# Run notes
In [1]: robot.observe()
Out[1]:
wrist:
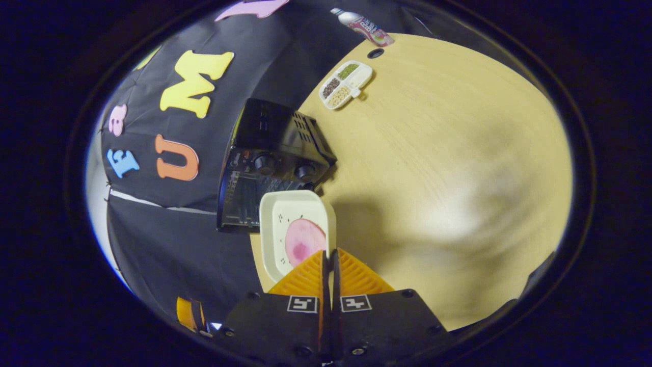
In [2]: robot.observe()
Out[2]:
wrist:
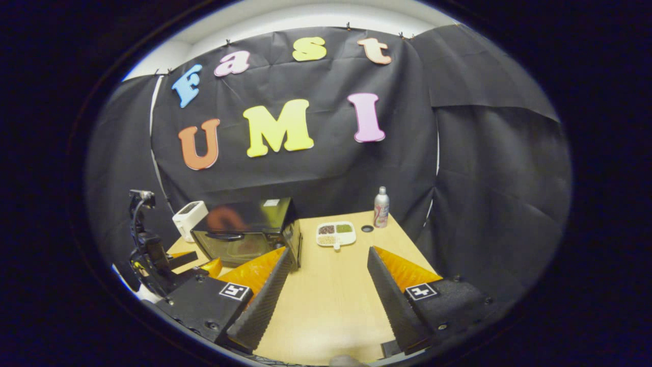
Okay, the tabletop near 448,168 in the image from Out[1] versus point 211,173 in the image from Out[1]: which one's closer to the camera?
the tabletop near 448,168 in the image from Out[1]
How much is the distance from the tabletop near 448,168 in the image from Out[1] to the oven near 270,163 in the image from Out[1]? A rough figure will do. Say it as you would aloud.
ten inches
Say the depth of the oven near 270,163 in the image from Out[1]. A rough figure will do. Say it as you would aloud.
nine inches
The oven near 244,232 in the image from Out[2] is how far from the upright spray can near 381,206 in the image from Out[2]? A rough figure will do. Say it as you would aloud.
twenty inches
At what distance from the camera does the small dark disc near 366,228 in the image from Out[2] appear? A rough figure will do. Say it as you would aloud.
twenty-six inches
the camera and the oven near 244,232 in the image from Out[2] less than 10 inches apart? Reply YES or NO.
NO
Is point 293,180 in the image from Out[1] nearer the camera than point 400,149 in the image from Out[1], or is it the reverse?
point 400,149 in the image from Out[1]
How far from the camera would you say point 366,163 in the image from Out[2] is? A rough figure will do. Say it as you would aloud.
thirty-one inches
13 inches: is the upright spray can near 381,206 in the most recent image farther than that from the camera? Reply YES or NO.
YES
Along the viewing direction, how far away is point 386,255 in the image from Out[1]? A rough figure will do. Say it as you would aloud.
eight inches
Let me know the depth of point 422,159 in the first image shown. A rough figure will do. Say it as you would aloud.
seven inches
